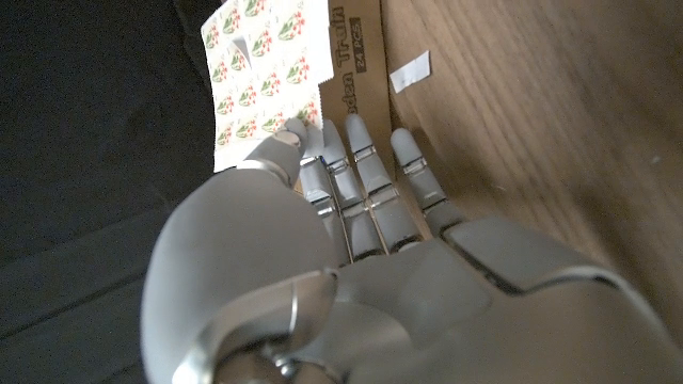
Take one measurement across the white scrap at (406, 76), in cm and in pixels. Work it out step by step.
Physical size ≈ 3.1 cm
Edge pixels: (392, 86), (431, 61)
Apparent size = √((431 - 392)² + (86 - 61)²) = 46 px
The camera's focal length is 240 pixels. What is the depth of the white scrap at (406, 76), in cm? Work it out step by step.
Depth = focal length × physical size / apparent size = 240 × 3.1 / 46 = 16.2 cm
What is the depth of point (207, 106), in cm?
46.0
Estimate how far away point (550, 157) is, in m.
0.111
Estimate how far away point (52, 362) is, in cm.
30.0
